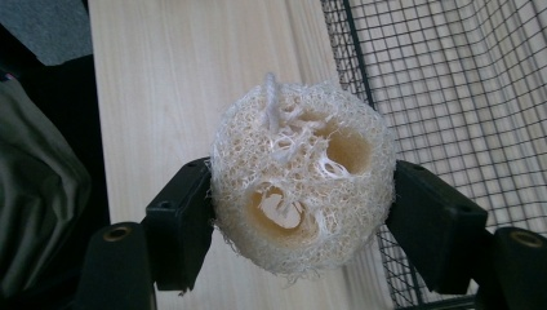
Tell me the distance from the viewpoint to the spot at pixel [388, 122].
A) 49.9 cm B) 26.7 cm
B
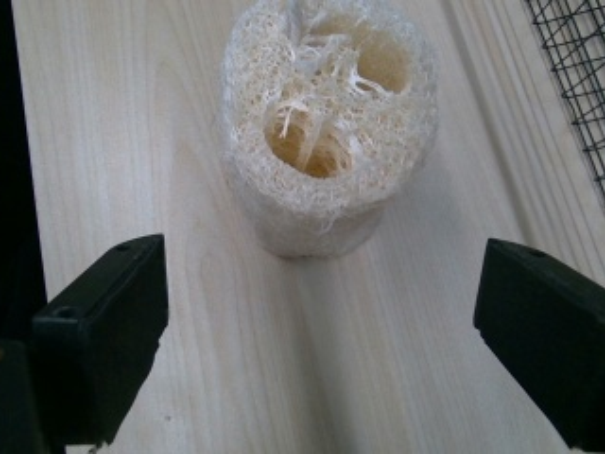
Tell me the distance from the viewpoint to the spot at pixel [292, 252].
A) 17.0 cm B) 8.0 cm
A
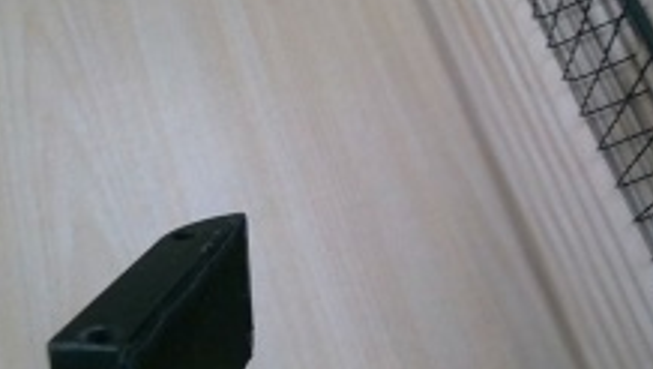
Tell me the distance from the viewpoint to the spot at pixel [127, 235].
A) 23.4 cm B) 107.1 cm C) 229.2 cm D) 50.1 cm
A
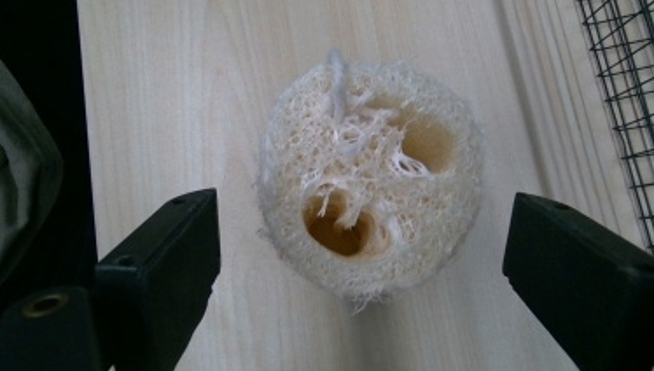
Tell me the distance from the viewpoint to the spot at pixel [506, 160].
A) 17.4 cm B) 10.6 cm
A
